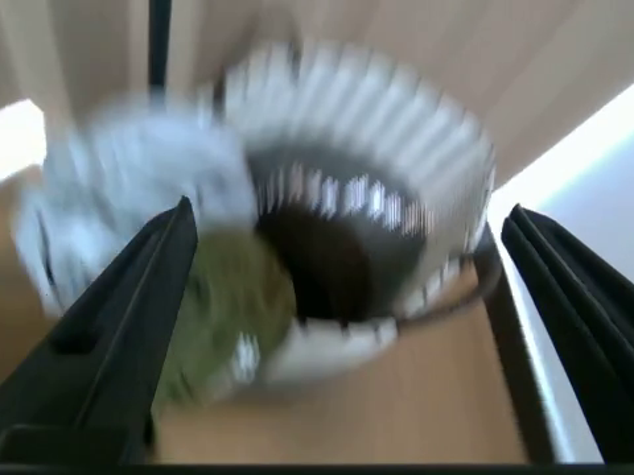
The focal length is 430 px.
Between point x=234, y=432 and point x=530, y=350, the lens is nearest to point x=234, y=432.
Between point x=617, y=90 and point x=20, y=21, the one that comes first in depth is point x=20, y=21.
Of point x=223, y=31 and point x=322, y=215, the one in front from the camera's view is point x=223, y=31.
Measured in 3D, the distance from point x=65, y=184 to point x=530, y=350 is forty inches.
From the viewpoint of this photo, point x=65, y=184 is thirteen inches away.
